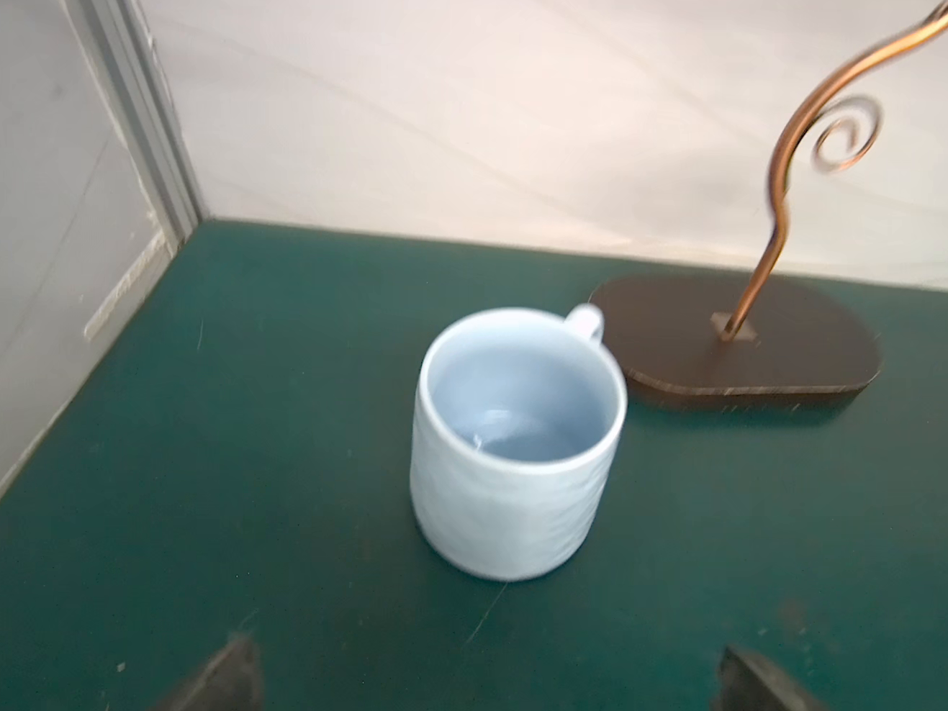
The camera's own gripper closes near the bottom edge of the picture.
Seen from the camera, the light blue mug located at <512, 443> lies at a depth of 28 centimeters.
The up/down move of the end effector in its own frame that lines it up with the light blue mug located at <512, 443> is 5 centimeters down.
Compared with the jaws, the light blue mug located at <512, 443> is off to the right.
